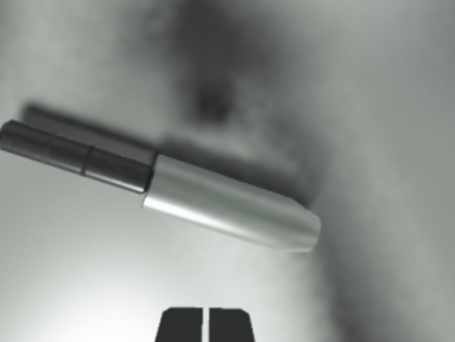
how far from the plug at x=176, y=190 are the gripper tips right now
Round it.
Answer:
Estimated at 0.03 m.
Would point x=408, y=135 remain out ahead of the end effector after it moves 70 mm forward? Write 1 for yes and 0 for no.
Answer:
0
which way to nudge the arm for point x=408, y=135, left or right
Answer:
Should be right.
